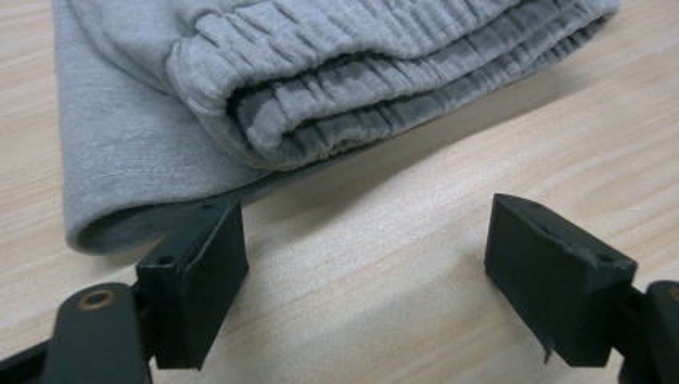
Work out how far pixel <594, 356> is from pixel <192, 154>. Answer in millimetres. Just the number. 115
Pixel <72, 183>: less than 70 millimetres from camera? Nope.
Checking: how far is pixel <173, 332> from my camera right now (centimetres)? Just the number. 6.4
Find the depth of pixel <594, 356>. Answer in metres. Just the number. 0.065
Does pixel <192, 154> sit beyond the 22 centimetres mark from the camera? Nope.
